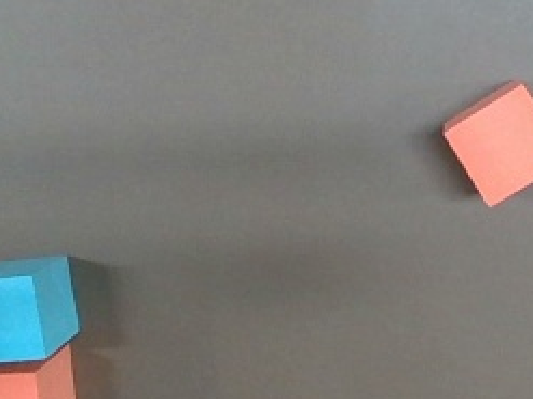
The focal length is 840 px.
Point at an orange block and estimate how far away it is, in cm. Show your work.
Position in the image: (506, 145)
Endpoints: (480, 102), (529, 183)
Apparent size = √((529 − 480)² + (183 − 102)²) = 95 px
Actual size ≈ 6.3 cm
Distance from the camera = focal length × actual size ÷ apparent size = 840 × 6.3 ÷ 95 = 55.7 cm
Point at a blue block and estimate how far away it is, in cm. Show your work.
Position in the image: (16, 307)
Endpoints: (8, 261), (26, 360)
Apparent size = √((26 − 8)² + (360 − 261)²) = 101 px
Actual size ≈ 7.3 cm
Distance from the camera = focal length × actual size ÷ apparent size = 840 × 7.3 ÷ 101 = 60.7 cm
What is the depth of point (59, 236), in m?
0.634
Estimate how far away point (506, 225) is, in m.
0.617
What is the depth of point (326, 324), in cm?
63.2
